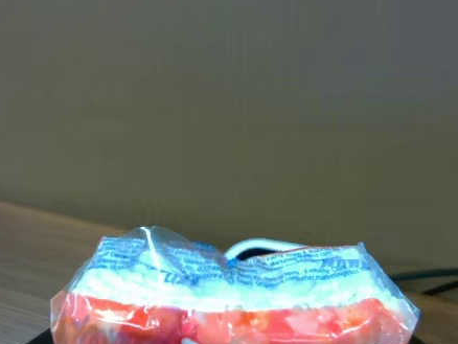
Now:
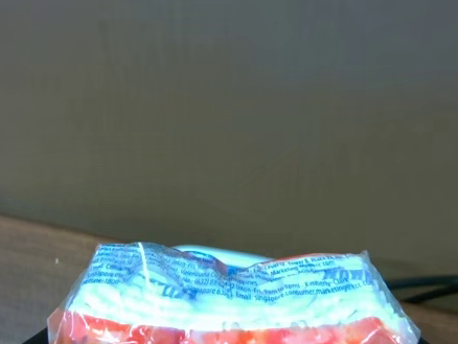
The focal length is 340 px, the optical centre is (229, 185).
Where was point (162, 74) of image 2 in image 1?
[228, 106]
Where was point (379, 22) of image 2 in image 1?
[402, 72]
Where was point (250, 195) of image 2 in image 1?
[294, 202]
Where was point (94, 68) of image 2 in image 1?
[173, 100]
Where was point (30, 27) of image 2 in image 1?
[125, 68]
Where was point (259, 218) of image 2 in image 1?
[300, 221]
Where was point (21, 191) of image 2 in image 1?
[95, 197]
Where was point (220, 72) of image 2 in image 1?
[275, 106]
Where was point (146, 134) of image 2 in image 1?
[210, 151]
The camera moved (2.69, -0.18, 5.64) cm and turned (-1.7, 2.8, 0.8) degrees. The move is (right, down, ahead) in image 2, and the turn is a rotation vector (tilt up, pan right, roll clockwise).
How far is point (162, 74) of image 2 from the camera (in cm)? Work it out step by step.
Same point in image 1: (228, 106)
Lens distortion: small
With the camera's turn undone = (228, 106) rotated by (1.7, -2.8, -0.8) degrees = (210, 95)
Parallax in x = 210 − 162 = 48 px
Pixels from centre = 210 − 229 = -19 px
Depth = (focal length × move right − pixels from centre × move ahead) / parallax = (340 × 2.69 − (-19) × 5.64) / 48 = (914.6 − (-107.16)) / 48 = 1021.76 / 48 = 21.3 cm
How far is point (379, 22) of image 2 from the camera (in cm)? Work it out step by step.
Same point in image 1: (402, 72)
Lens distortion: small
With the camera's turn undone = (402, 72) rotated by (1.7, -2.8, -0.8) degrees = (382, 61)
Parallax in y = 61 − 22 = 39 px
Pixels from centre = 61 − 185 = -124 px
Depth = (focal length × move down − pixels from centre × move ahead) / parallax = (340 × (-0.18) − (-124) × 5.64) / 39 = (-61.2 − (-699.36)) / 39 = 638.16 / 39 = 16.4 cm
